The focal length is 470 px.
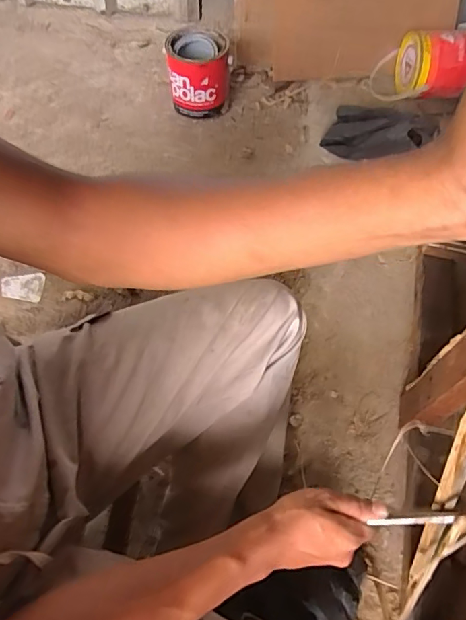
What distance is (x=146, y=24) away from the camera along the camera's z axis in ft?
4.702

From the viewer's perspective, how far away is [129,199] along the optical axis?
31.4cm

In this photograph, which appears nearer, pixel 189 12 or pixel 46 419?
pixel 46 419

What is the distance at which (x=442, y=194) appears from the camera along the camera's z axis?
218mm

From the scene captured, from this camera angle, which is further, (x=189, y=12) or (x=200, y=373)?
(x=189, y=12)

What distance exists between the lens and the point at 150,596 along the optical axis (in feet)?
1.243

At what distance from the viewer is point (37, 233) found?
0.311 meters

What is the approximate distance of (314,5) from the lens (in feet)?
3.920

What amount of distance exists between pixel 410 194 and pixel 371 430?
2.058 feet

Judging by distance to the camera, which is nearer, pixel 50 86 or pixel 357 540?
pixel 357 540

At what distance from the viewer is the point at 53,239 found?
1.042ft

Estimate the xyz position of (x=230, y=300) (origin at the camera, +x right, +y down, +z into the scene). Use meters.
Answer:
(-0.003, -0.013, 0.605)

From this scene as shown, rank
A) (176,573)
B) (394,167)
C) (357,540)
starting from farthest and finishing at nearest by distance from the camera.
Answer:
(357,540)
(176,573)
(394,167)

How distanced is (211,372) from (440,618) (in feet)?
1.510

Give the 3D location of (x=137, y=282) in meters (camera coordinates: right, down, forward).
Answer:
(-0.068, -0.019, 0.335)

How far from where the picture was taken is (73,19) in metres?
1.419

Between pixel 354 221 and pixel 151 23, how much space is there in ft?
4.797

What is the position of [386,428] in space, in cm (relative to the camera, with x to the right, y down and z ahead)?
(25.3, 19.7, 77.8)

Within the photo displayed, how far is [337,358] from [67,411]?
516mm

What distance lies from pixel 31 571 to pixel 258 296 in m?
0.386

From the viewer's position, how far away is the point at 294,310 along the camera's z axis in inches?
24.49

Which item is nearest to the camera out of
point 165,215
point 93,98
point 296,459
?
point 165,215

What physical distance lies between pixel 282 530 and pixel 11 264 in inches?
30.89
